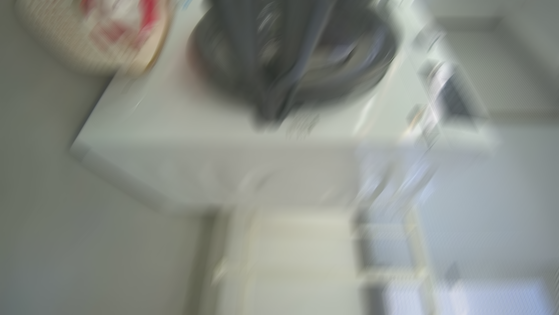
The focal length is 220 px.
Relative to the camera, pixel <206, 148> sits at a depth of 0.401 meters.
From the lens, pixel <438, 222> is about 1.056 meters away.
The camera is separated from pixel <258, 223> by 1.092 meters.
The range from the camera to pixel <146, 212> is 0.628 meters.
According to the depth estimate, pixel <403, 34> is 0.516 meters from the camera.
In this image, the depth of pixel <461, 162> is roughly 0.418 meters.
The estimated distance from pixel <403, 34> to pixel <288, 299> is 1.045 meters.
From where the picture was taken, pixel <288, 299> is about 0.956 meters away.
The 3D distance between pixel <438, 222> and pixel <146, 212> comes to 1.244 meters.
